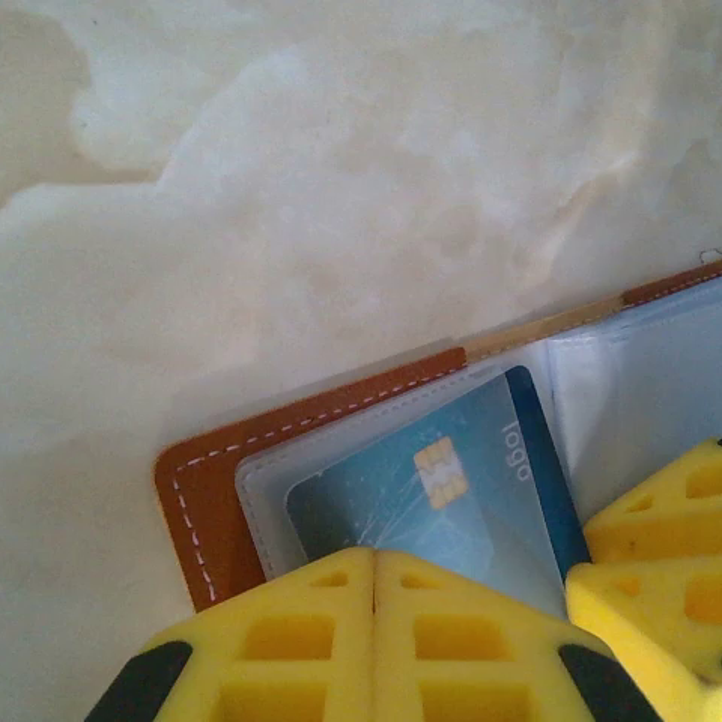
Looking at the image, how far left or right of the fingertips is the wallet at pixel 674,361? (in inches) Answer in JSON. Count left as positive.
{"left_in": -3}
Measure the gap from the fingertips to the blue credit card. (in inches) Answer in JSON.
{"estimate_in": 1}
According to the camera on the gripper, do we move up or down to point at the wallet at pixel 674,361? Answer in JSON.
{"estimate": "up"}
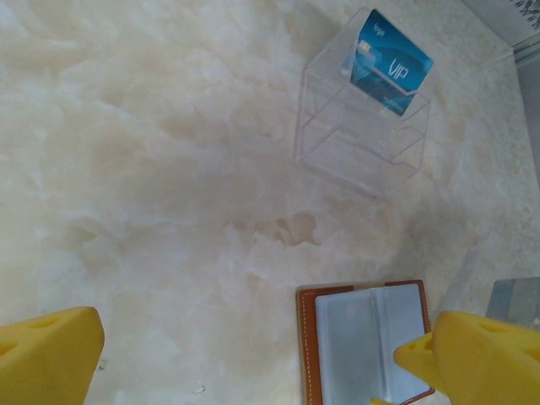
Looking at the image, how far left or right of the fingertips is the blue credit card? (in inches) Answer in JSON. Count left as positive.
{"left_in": -4}
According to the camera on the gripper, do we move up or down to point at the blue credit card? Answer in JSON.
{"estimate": "up"}
